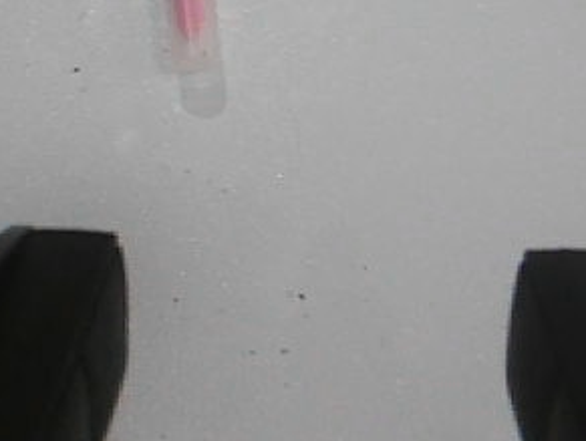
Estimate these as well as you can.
**Question:** Distance of the point at (x=367, y=77) from the lens?
**Answer:** About 0.325m from the camera.

**Question:** Measure the point at (x=73, y=51) to the point at (x=512, y=284), straight line.
**Answer:** Roughly 0.161m.

**Question:** So how far away from us is the point at (x=61, y=77) in this picture?
**Answer:** Approximately 0.326m.

**Question:** how far between the point at (x=89, y=148) and the point at (x=61, y=77)
**Answer:** About 0.027m, straight-line.

**Question:** Less than 0.73m between the lens and the point at (x=413, y=415)? Write 1 for yes and 0 for no.
**Answer:** 1

**Question:** Is the gap between the camera and the point at (x=89, y=148) smaller than 0.7m? Write 1 for yes and 0 for no.
**Answer:** 1

**Question:** How far does the point at (x=295, y=327) lie from the point of view of this shot?
**Answer:** 0.308m or so.

**Question:** i need the depth for the point at (x=73, y=51)
**Answer:** Roughly 0.328m from the viewpoint.

